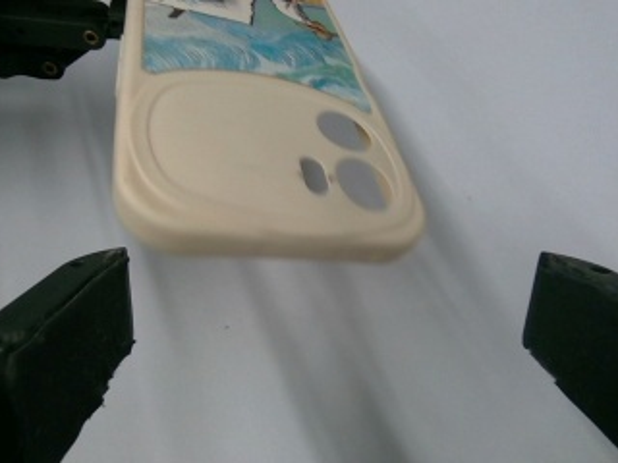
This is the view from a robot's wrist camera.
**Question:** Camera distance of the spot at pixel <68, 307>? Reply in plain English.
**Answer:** The camera is 6.3 centimetres from the spot at pixel <68, 307>.

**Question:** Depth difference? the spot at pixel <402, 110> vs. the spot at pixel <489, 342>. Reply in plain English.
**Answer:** The spot at pixel <402, 110> is 6.2 centimetres farther back.

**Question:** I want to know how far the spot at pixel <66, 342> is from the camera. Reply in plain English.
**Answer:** The camera is 6.2 centimetres from the spot at pixel <66, 342>.

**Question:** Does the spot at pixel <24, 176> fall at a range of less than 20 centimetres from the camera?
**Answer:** no

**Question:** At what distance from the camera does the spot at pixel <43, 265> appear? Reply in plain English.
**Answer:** Maybe 21.3 centimetres.

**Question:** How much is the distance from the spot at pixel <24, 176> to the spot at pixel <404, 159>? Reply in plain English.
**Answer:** roughly 22.5 centimetres

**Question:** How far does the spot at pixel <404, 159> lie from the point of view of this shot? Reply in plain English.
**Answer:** Close to 21.5 centimetres.

